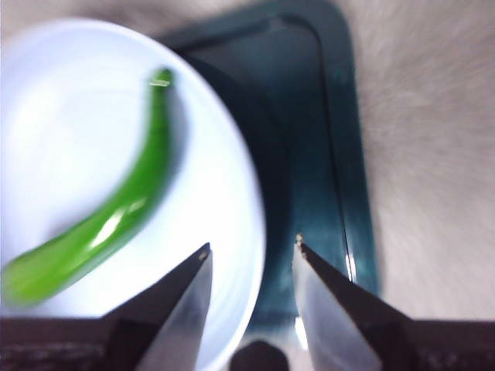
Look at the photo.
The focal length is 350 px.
- Are your fingers closer to the pepper near 50,267 or the black tray near 275,59?
- The black tray sits closer.
- camera image wise should i go up or down to be aiming at the plate near 76,75
- Up from the camera's view.
- how far is the plate near 76,75 off the gripper centerline, left or right? Answer in inches.
- It comes to 3.7 inches to the left.
